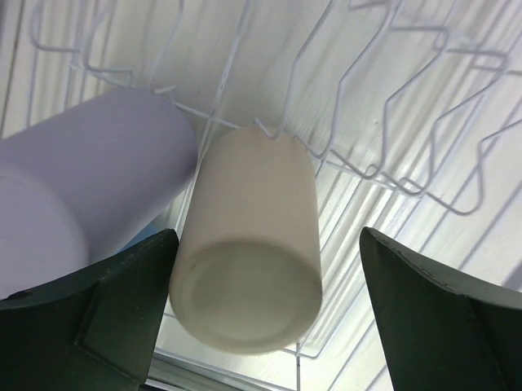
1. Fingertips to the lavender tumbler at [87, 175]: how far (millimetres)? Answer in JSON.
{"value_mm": 80}
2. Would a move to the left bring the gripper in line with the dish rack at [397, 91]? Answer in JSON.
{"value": false}
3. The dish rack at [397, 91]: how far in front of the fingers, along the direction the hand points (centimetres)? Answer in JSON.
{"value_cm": 13.0}
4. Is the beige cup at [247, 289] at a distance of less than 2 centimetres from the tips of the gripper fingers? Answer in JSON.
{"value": false}
